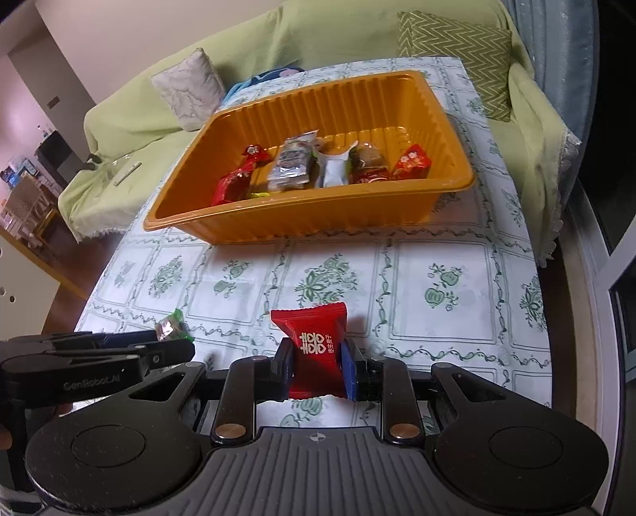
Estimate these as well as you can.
By my estimate, the spot at (342, 58) is 98.4cm from the camera.
From where the picture was taken, the spot at (161, 389) is about 7.5cm away.
Of the spot at (557, 210) and the spot at (320, 131), the more remote from the camera is the spot at (557, 210).
The spot at (342, 58) lies at a distance from the spot at (320, 131) of about 96.5cm.
Looking through the camera, the spot at (480, 244) is about 21.0cm away.
The spot at (280, 257) lies at roughly 25.4cm from the camera.
From where the picture was taken, the spot at (510, 211) is about 23.0cm away.
